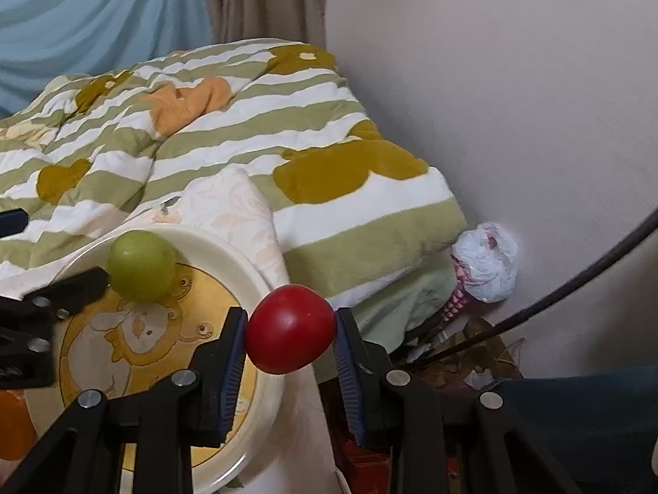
Prompt: Would a depth camera at this viewpoint give the green apple a lesser depth reading than the small red fruit at (291, 327)?
Response: no

Prompt: Would someone be mistaken to describe the plastic bag at (486, 250) as bigger than the small red fruit at (291, 327)?
Response: no

Prompt: With x increasing toward the image's left edge, which of the green apple or the small red fruit at (291, 327) has the larger x?
Response: the green apple

Prompt: Moving a pointer rightward across the image, is the green apple reached after the small red fruit at (291, 327)?
Response: no

Prompt: Is this statement false or true: the plastic bag at (486, 250) is larger than the green apple in real life?
Response: true

Prompt: To slide the plastic bag at (486, 250) to the nearest side edge of the photo, which way should it move, right or left?
Response: right

